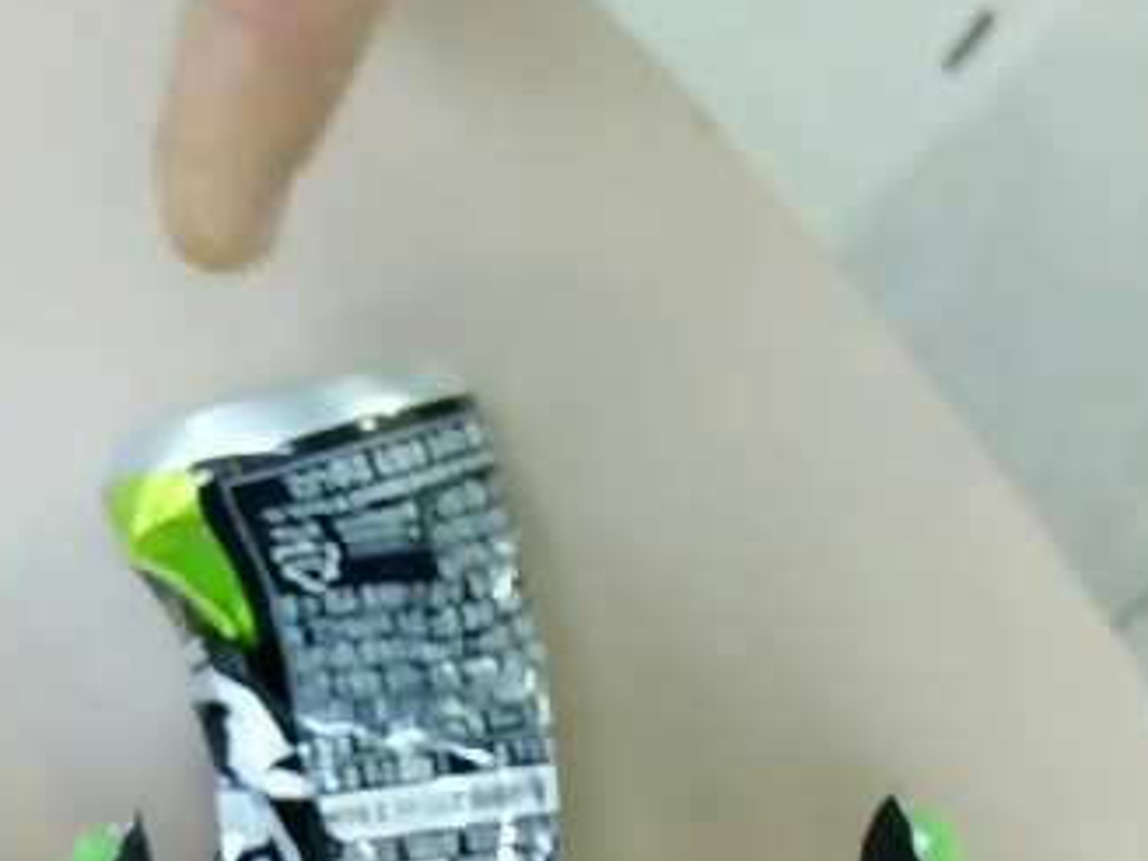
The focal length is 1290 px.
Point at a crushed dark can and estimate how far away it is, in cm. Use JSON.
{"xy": [320, 530], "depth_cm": 15.5}
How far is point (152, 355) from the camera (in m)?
0.198
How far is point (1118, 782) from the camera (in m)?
0.206
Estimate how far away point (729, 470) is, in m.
0.202
